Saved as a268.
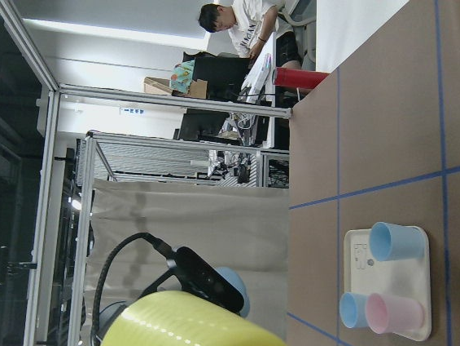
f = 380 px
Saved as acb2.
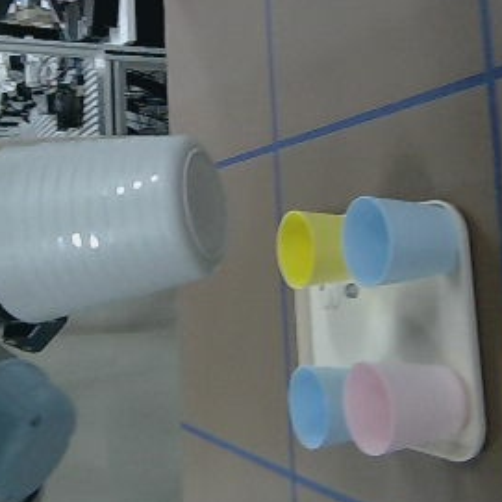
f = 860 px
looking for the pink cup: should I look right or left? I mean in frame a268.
right

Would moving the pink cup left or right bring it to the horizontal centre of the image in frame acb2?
left

